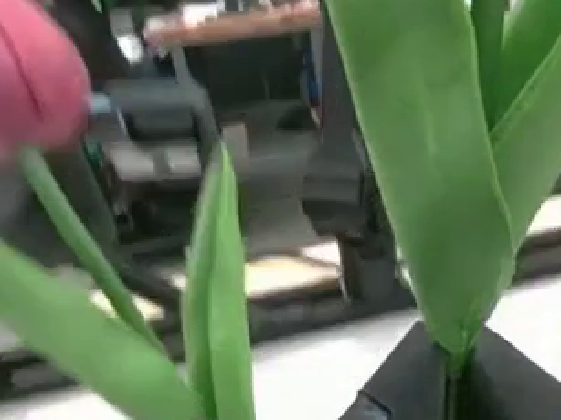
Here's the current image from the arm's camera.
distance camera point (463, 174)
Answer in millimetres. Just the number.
82

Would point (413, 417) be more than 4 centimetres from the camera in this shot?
Yes

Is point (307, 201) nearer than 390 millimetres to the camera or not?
No

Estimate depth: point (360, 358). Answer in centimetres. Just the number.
51.4

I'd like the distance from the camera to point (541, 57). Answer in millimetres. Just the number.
88

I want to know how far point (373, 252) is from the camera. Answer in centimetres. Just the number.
55.5

